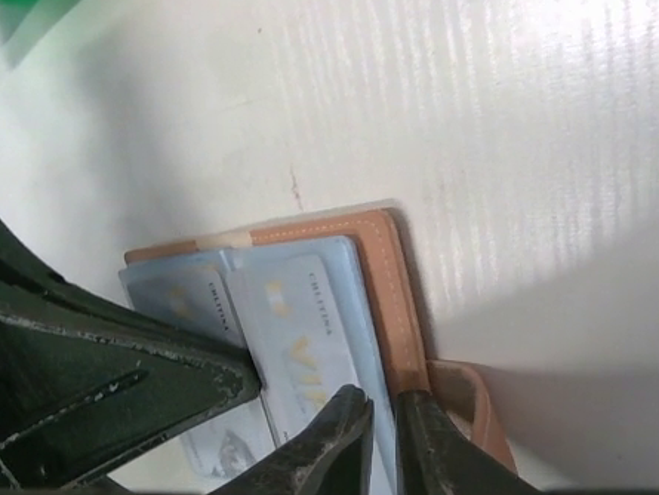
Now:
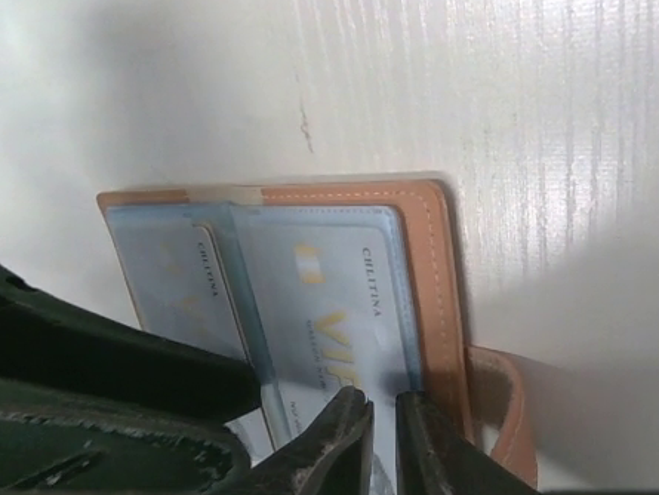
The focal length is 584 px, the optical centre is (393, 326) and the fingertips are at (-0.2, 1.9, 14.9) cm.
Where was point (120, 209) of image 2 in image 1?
[143, 264]
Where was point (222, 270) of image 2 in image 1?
[230, 306]
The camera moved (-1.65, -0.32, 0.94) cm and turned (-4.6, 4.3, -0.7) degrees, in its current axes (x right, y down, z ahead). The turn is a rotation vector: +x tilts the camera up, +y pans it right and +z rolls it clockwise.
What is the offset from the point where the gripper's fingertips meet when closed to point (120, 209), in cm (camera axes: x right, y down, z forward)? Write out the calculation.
In image 1: (143, 264)
Lens distortion: small
Without the rotation = (143, 264) rotated by (4.6, -4.3, 0.7) degrees = (87, 209)
Disparity in x = 87 − 120 = -33 px
Pixels from centre = 87 − 393 = -306 px
Depth = (focal length × move right − pixels from centre × move ahead) ÷ disparity = (584 × (-1.65) − (-306) × 0.94) ÷ (-33) = (-963.6 − (-287.64)) ÷ (-33) = -675.96 ÷ (-33) = 20.5 cm
Right of the camera = (x − centre x) × depth ÷ focal length = (120 − 393) × 20.5 ÷ 584 = -9.6 cm
Down from the camera = (y − centre y) × depth ÷ focal length = (209 − 326) × 20.5 ÷ 584 = -4.1 cm
Offset = (right, down, depth) − fingertips = (-9.6, -4.1, 20.5) − (-0.2, 1.9, 14.9) = (-9.4, -6.0, 5.6) cm
Between the fingers? no
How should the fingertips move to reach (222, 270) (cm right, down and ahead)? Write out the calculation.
In image 1: (230, 306)
Lens distortion: small
Without the rotation = (230, 306) rotated by (4.6, -4.3, 0.7) degrees = (181, 255)
Disparity in x = 181 − 222 = -41 px
Pixels from centre = 181 − 393 = -212 px
Depth = (focal length × move right − pixels from centre × move ahead) ÷ disparity = (584 × (-1.65) − (-212) × 0.94) ÷ (-41) = (-963.6 − (-199.28)) ÷ (-41) = -764.32 ÷ (-41) = 18.6 cm
Right of the camera = (x − centre x) × depth ÷ focal length = (222 − 393) × 18.6 ÷ 584 = -5.4 cm
Down from the camera = (y − centre y) × depth ÷ focal length = (270 − 326) × 18.6 ÷ 584 = -1.8 cm
Offset = (right, down, depth) − fingertips = (-5.4, -1.8, 18.6) − (-0.2, 1.9, 14.9) = (-5.2, -3.7, 3.7) cm
Between the fingers? no
